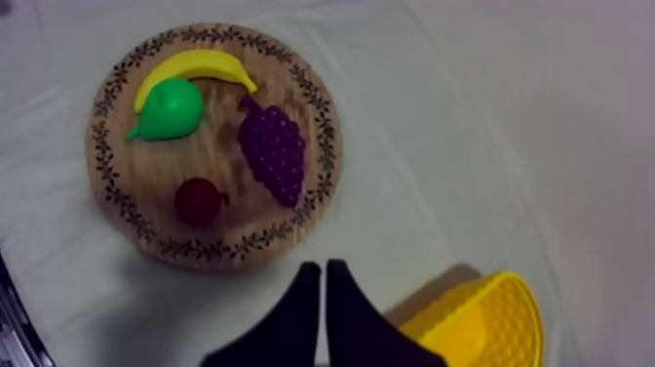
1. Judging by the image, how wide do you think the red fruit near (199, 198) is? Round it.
0.05 m
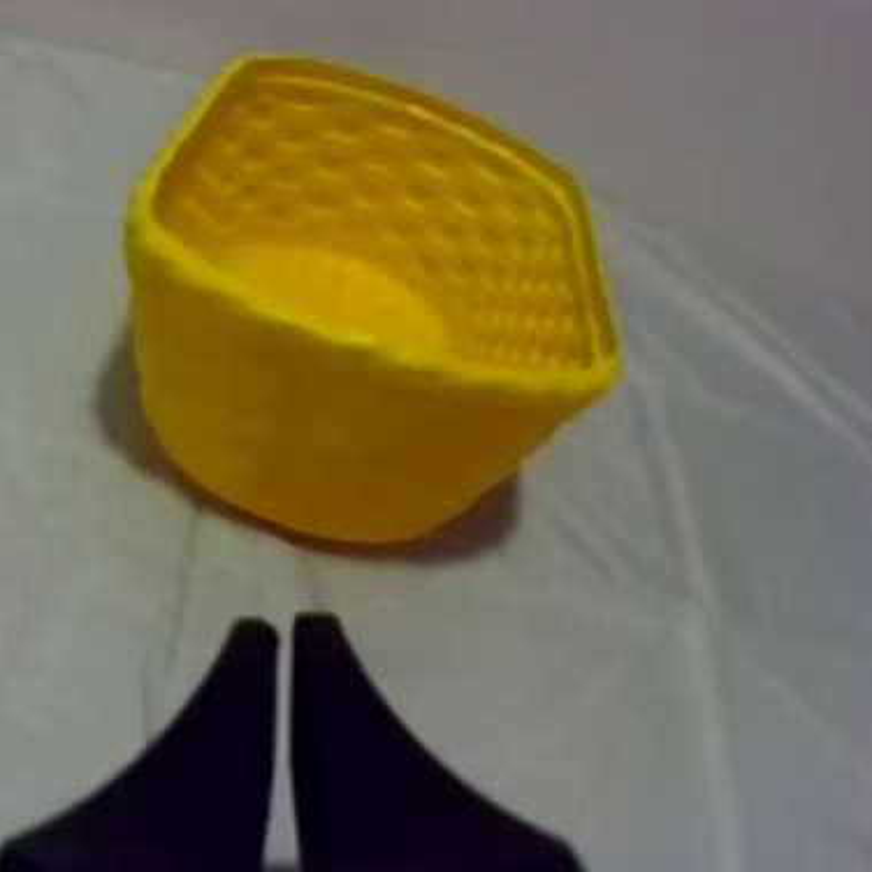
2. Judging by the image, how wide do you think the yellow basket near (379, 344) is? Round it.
0.16 m
